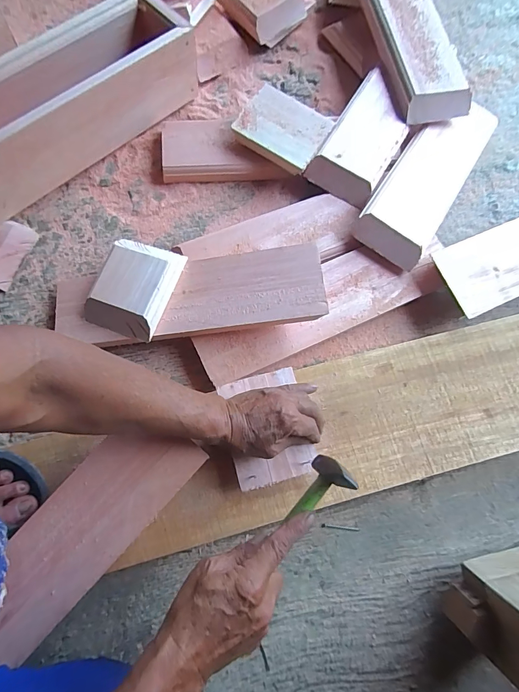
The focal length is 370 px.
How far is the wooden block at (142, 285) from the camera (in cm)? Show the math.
Edges: (152, 246), (113, 331)
Actual span ~ 13.4 cm
Span in pixels = sqrt((152 - 113)**2 + (331 - 246)**2) = 94 px
Distance = focal length * actual span / span in pixels = 370 * 13.4 / 94 = 52.7 cm
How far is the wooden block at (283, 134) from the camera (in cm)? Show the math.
Edges: (244, 105), (318, 150)
Actual span ~ 14.4 cm
Span in pixels = sqrt((318 - 244)**2 + (150 - 105)**2) = 87 px
Distance = focal length * actual span / span in pixels = 370 * 14.4 / 87 = 61.2 cm
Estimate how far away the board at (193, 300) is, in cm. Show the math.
Edges: (55, 319), (324, 282)
Actual span ~ 39.0 cm
Span in pixels = sqrt((324 - 55)**2 + (319 - 282)**2) = 272 px
Distance = focal length * actual span / span in pixels = 370 * 39.0 / 272 = 53.1 cm
